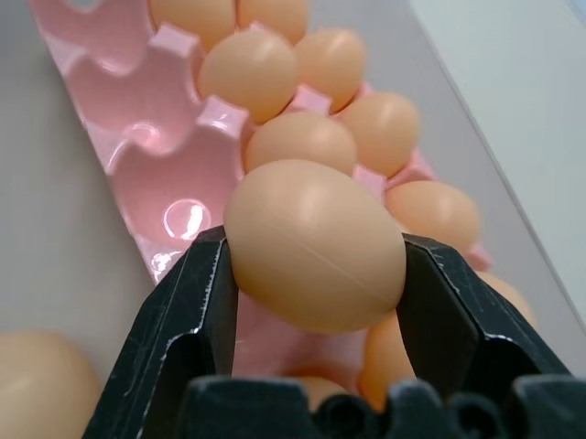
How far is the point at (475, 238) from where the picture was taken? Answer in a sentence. The estimated depth of the point at (475, 238) from the camera is 16 centimeters.
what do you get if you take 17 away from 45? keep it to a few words it's 28
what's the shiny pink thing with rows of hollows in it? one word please tray
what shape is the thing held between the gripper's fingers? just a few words a rounded oval
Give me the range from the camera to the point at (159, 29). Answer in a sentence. Judging by eye, the point at (159, 29) is 16 centimeters from the camera.
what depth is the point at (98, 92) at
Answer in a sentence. From the viewpoint of this photo, the point at (98, 92) is 14 centimeters away.
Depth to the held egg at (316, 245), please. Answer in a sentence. Relative to the camera, the held egg at (316, 245) sits at a depth of 8 centimeters.
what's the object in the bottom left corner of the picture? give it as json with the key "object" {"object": "egg"}
